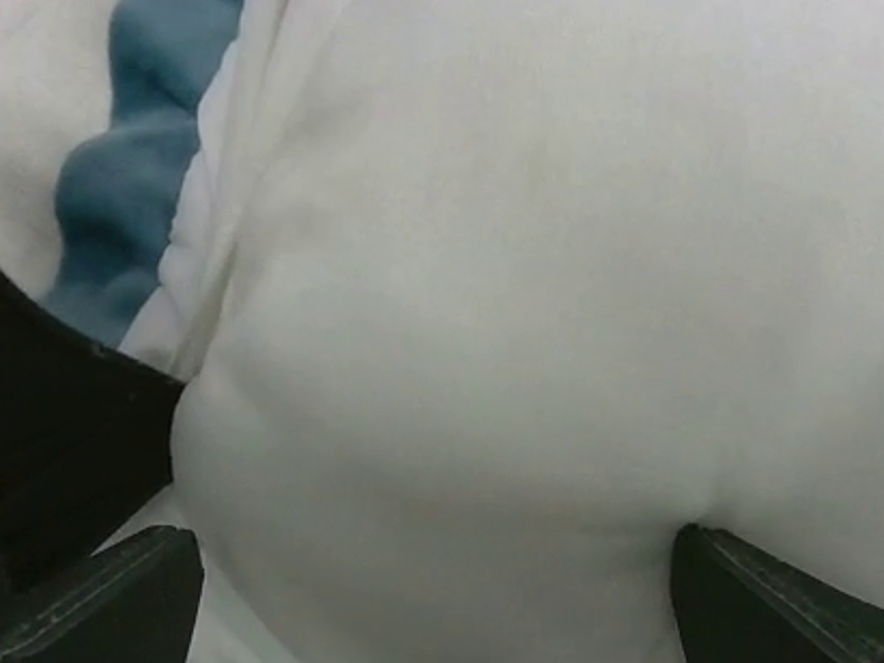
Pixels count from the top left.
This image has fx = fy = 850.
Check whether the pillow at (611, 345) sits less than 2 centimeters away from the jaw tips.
no
